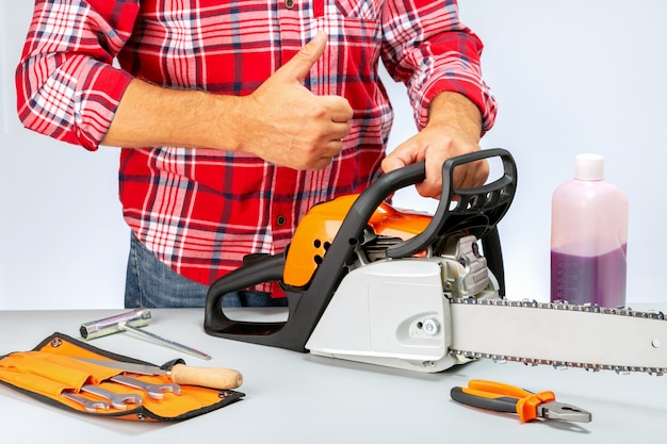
Question: How far away does the white chainsaw body @ (395, 313) sit from the point where this was shot? A rough figure will do.
Answer: The depth of the white chainsaw body @ (395, 313) is 1.8 m.

Question: Depth reading at the orange chainsaw housing @ (329, 227)? A rough figure will do.
Answer: The orange chainsaw housing @ (329, 227) sits 1.9 m from the camera.

Question: Is it more than 2.9 m from the camera to the orange handled pliers @ (517, 401)? Yes or no?
Answer: No.

